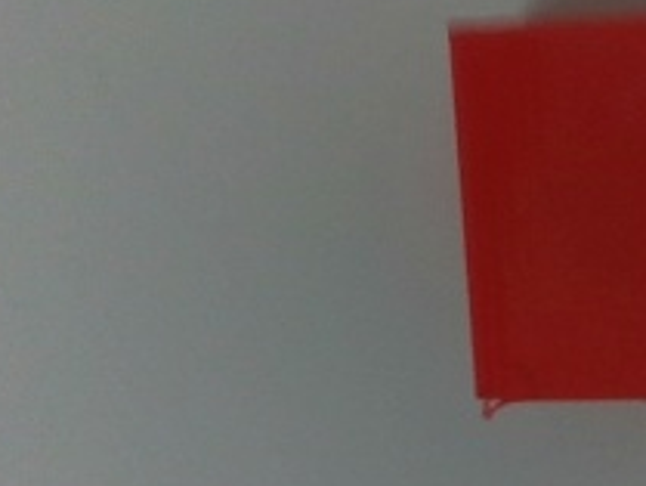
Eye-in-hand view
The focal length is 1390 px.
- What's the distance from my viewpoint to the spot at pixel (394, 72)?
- 23.1 cm
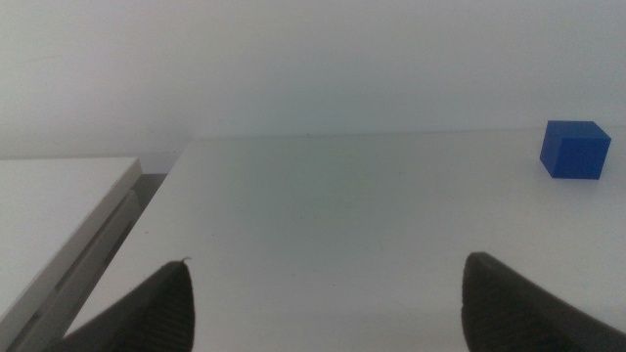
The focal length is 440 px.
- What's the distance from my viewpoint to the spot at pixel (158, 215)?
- 47.5 cm
